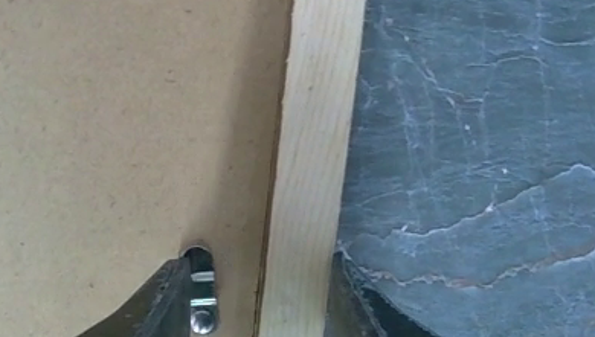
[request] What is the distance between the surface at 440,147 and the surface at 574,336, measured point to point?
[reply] roughly 66 mm
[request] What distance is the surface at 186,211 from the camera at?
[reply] roughly 157 mm
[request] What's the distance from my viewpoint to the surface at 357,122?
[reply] roughly 161 mm
